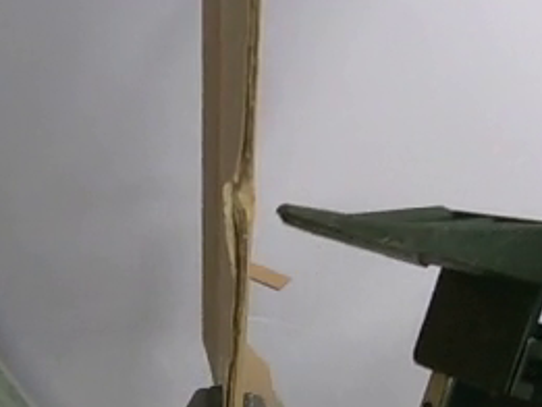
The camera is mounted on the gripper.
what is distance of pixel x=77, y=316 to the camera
74.5 centimetres.

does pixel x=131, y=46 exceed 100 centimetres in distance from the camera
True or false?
False.

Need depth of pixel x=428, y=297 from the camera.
66.0 centimetres.

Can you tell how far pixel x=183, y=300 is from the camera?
71.6 centimetres.

